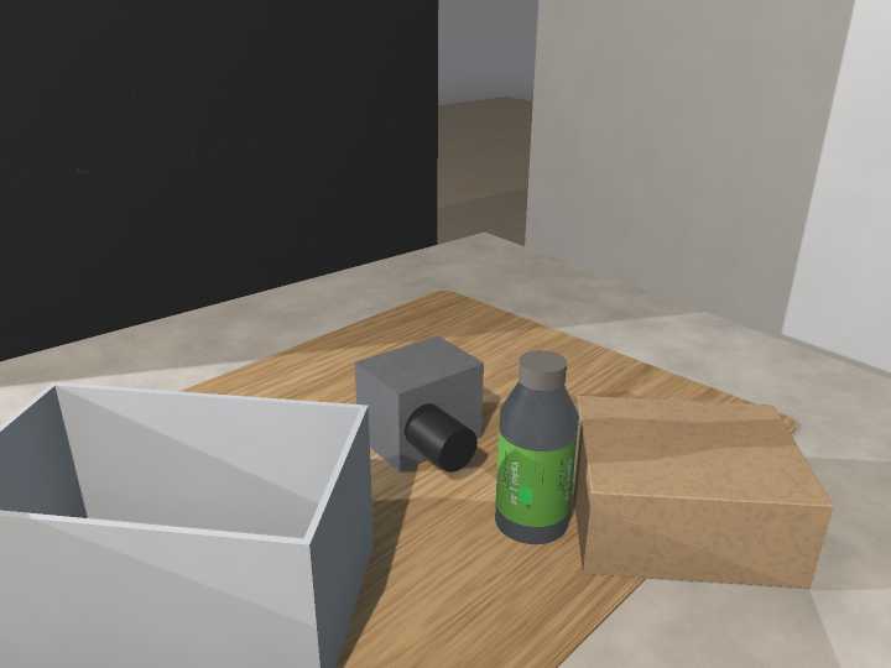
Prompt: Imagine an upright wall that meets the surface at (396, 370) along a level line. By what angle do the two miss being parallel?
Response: 90°.

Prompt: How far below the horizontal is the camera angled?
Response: 26°.

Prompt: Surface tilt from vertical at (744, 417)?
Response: 90°.

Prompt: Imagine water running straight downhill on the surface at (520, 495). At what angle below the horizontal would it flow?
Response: 90°.

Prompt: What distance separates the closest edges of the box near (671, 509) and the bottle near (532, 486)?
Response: 6 mm.

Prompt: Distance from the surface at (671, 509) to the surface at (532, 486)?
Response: 86 mm.

